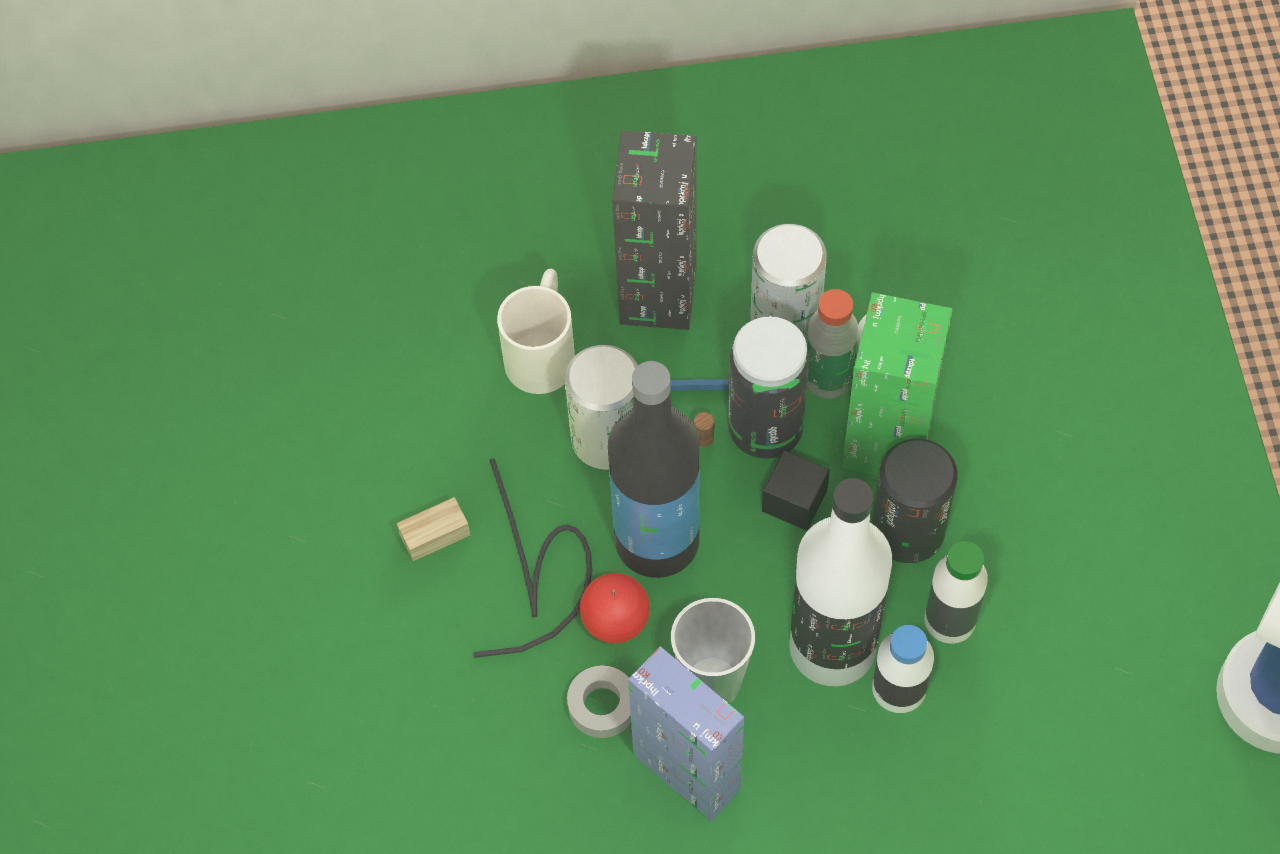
Prompt: Estimate how far the mug near (x=536, y=336) lies from the can near (x=597, y=399) in the physical scene.
1) 0.19 meters
2) 0.39 meters
Response: 1

Prompt: What's the depth of the can near (x=597, y=399) in this frame?
1) 2.01 meters
2) 3.10 meters
Response: 1

Prompt: distance from camera to the point at (x=745, y=346)?
1) 0.95 meters
2) 2.00 meters
Response: 2

Prompt: Calculate the distance from the point at (x=1051, y=150) to the bottle near (x=903, y=669).
1) 1.28 meters
2) 0.61 meters
Response: 2

